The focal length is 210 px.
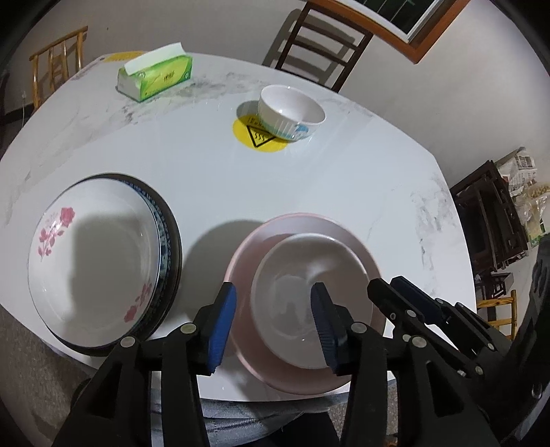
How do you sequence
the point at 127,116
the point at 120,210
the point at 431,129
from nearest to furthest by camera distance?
1. the point at 120,210
2. the point at 127,116
3. the point at 431,129

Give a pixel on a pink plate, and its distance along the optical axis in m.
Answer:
(248, 261), 0.150 m

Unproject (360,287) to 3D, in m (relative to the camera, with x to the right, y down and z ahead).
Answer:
(0.077, 0.048, 0.174)

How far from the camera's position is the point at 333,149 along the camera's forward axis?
1.228ft

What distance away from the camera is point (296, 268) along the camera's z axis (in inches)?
7.14

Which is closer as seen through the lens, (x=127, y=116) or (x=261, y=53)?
(x=127, y=116)

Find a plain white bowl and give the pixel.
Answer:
[296,275]

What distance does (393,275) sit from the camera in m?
0.30

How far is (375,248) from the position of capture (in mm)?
309

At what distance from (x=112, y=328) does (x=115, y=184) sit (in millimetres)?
145

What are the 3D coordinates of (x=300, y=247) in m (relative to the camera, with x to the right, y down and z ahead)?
(0.022, 0.012, 0.175)

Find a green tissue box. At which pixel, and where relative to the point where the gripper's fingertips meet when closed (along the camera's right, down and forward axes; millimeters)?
(155, 77), offset (-212, -313, 125)

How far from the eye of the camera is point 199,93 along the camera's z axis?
32.8cm

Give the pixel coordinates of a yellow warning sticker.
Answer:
[258,139]

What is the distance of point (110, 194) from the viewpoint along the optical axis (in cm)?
17.5

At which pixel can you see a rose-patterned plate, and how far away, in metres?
[96,254], 0.170 metres

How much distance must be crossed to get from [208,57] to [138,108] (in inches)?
11.88

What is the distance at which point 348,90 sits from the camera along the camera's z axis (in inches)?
38.18

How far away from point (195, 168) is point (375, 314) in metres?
0.27

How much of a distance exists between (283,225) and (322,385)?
12.8cm

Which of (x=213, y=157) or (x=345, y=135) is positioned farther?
(x=345, y=135)

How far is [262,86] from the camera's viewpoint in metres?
0.40
